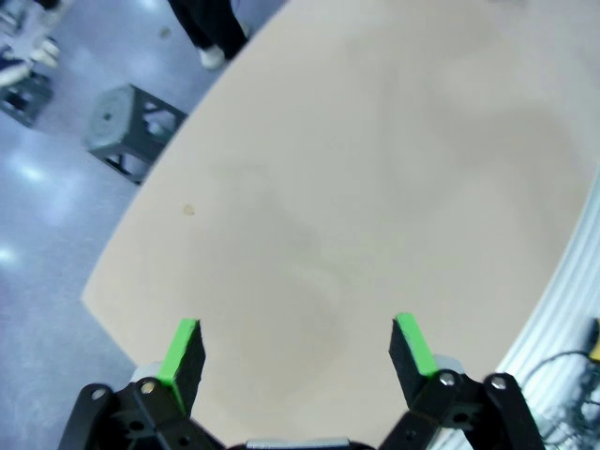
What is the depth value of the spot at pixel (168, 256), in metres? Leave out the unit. 0.486
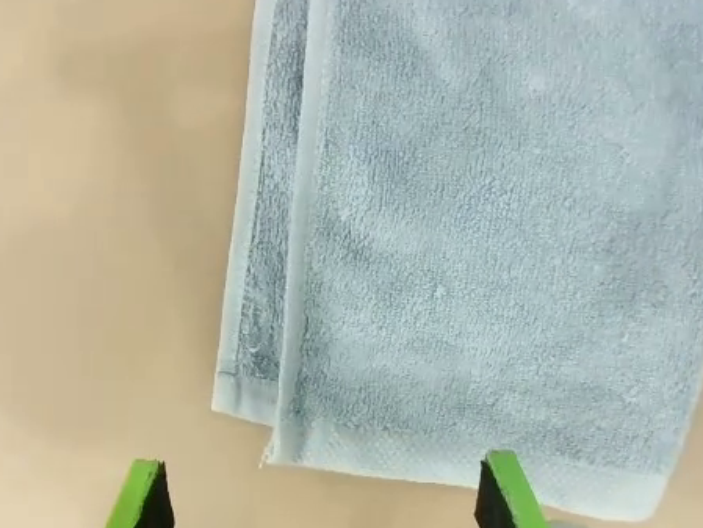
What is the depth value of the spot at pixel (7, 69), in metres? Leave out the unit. 0.194
